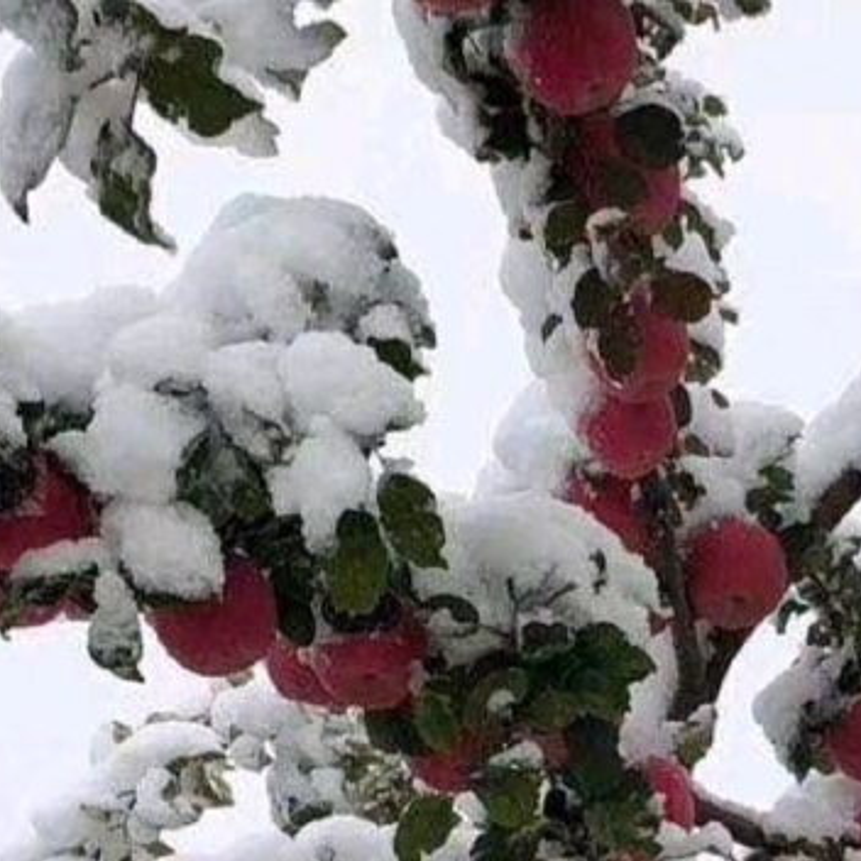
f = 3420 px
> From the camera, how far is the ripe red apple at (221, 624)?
Roughly 7.1 ft.
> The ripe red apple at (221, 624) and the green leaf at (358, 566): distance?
My estimate is 0.5 ft.
